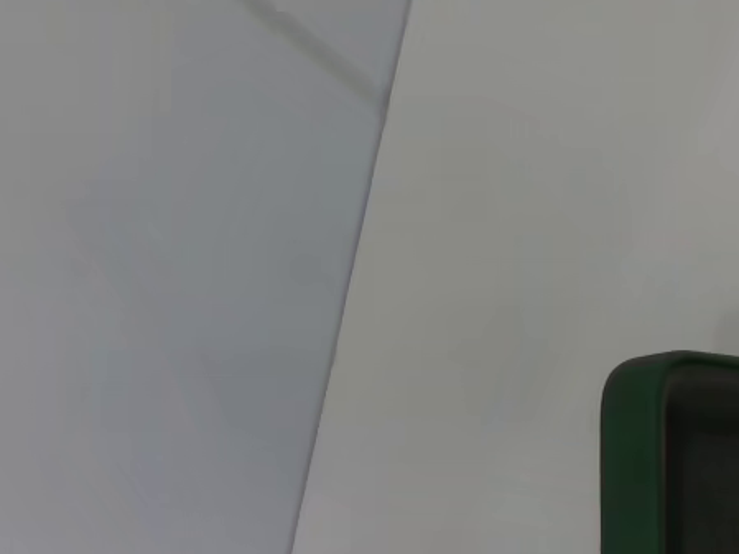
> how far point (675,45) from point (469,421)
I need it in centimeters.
17.6
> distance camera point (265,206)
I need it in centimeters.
46.3
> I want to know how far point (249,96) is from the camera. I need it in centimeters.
46.5
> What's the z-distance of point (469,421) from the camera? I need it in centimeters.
40.7
